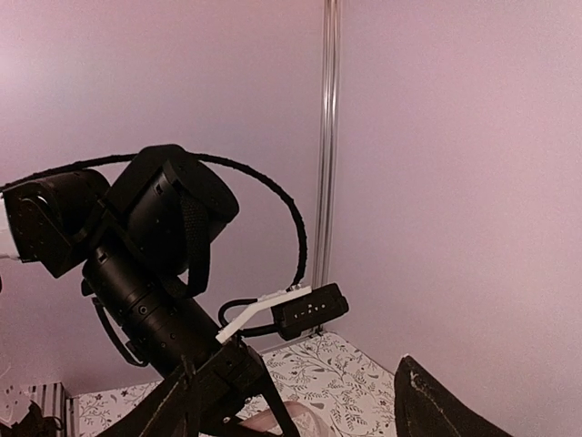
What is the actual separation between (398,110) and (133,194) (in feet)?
1.913

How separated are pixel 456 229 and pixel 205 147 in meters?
0.526

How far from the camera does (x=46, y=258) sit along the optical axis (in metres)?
0.159

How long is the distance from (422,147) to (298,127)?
30.6 cm

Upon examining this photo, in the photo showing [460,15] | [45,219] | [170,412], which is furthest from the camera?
[460,15]

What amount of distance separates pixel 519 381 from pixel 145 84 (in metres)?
0.900

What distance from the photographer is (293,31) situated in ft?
2.180

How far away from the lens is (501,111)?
1.377 ft

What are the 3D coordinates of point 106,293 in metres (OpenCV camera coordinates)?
(-0.123, 0.051, 0.176)

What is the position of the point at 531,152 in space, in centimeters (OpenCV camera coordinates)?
(38.2, -10.2, 38.5)

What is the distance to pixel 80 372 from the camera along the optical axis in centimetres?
54.5

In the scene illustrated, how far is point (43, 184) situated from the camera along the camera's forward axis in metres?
0.158

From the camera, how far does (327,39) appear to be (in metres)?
0.708

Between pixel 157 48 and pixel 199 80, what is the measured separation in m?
0.113

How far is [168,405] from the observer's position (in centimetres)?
6.7

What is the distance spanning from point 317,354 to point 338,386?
0.419ft

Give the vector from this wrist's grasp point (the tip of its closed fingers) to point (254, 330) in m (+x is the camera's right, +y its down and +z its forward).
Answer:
(-0.028, 0.027, 0.112)

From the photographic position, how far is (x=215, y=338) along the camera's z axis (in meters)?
0.190

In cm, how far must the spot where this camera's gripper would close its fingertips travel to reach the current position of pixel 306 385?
63.7

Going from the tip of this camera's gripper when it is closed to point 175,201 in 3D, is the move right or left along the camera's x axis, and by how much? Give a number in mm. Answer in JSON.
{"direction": "left", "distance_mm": 65}

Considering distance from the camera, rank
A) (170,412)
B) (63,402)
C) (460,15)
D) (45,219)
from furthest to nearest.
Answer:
(63,402) → (460,15) → (45,219) → (170,412)

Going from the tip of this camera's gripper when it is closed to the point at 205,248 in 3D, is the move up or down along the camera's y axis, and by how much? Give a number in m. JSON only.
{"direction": "up", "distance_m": 0.034}

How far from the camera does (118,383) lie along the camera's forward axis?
0.592 m

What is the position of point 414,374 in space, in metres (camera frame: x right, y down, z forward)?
(0.036, 0.046, 0.078)

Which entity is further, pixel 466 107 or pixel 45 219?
pixel 466 107

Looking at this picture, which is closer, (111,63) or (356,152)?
(111,63)

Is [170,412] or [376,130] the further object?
[376,130]
